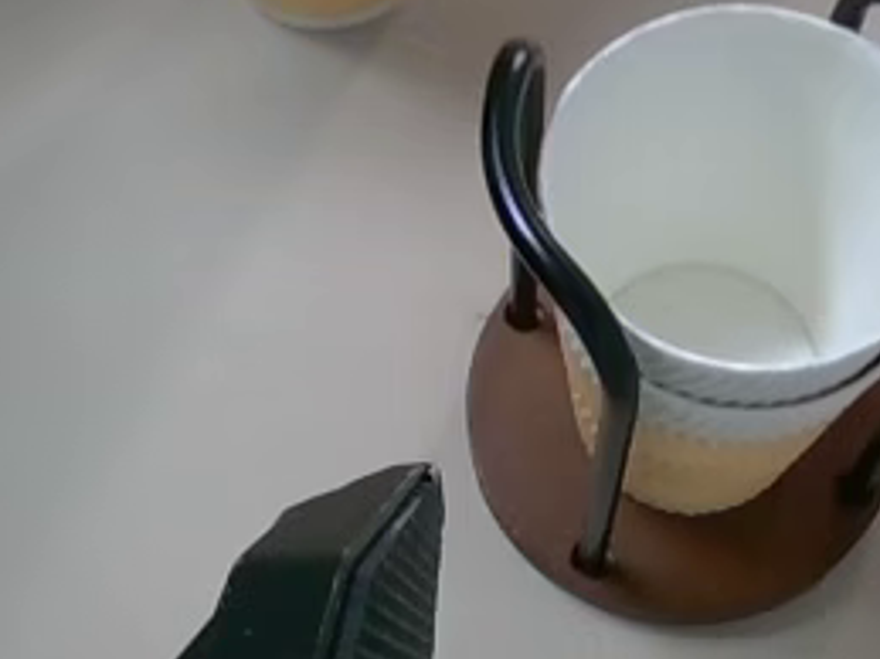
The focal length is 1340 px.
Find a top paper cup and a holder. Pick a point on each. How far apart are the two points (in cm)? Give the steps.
Top paper cup: pixel (749, 164), depth: about 27.7 cm
Holder: pixel (643, 562), depth: about 30.3 cm
Offset in the image plane: about 8.9 cm
Depth offset = 30.3 - 27.7 = 2.6 cm
Total distance = sqrt(offset in the image plane^2 + depth offset^2) = sqrt(8.9^2 + 2.6^2) = 9.3 cm
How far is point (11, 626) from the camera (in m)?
0.300
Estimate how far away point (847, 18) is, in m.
0.256
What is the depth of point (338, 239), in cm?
34.4
